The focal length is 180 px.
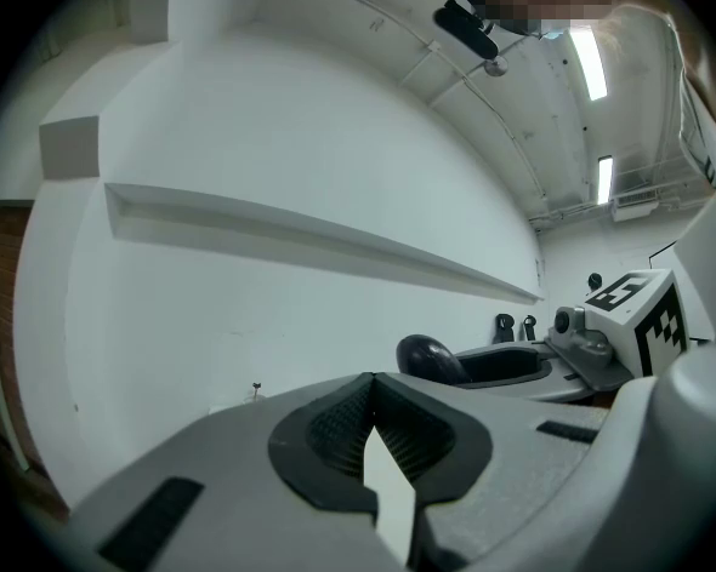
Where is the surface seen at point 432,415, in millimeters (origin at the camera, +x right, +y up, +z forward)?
(28, -50, 58)

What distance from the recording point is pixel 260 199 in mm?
558

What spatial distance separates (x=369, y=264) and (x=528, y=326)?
9.151ft

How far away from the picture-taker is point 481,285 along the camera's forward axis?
1.49 meters

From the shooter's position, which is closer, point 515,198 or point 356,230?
point 356,230

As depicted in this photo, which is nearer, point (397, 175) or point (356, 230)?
point (356, 230)

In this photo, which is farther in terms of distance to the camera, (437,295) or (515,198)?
(515,198)

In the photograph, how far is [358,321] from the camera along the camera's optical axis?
868mm

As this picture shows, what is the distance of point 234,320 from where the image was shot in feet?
2.05

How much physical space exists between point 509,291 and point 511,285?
0.31 m

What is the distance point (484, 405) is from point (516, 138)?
3.03 m

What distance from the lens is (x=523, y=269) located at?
1947 millimetres

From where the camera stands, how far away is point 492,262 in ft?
4.47

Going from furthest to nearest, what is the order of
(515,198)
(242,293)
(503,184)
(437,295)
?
(515,198) → (503,184) → (437,295) → (242,293)

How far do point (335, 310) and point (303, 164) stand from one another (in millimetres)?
635

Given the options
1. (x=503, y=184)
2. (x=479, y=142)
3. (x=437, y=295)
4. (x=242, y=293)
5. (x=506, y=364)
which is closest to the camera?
(x=506, y=364)

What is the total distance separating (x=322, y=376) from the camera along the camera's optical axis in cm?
75.8

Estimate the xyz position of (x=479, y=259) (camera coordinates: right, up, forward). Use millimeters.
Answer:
(946, 204, 1245)

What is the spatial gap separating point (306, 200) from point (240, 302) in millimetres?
457

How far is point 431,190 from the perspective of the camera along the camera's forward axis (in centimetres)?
103.3

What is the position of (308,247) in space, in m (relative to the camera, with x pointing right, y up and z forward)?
(-0.217, 0.168, 0.789)

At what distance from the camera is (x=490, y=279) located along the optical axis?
1.42 m

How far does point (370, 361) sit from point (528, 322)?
2.79 meters
